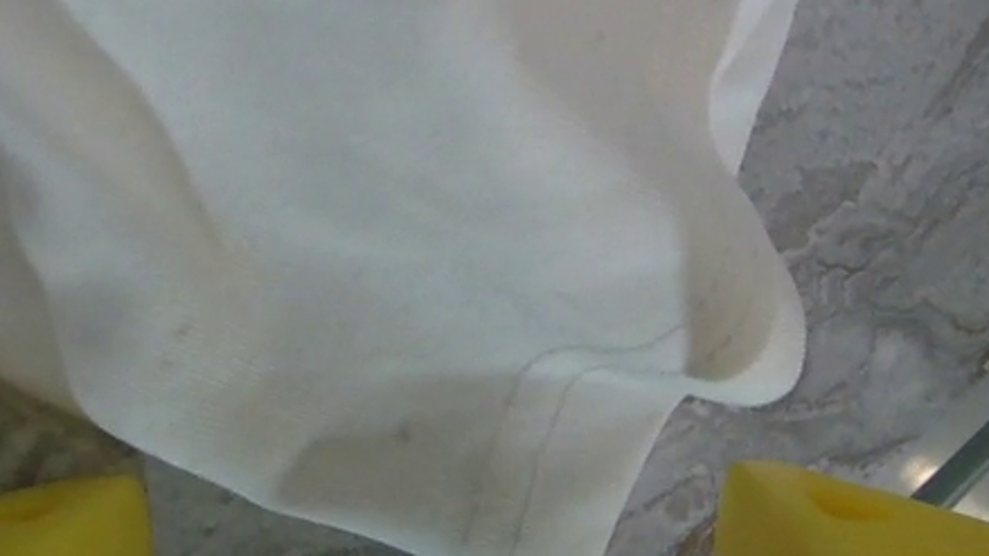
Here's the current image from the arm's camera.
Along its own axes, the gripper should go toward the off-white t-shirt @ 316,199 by 11 millimetres left and 33 millimetres up.
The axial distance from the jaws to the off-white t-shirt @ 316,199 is 8 millimetres.
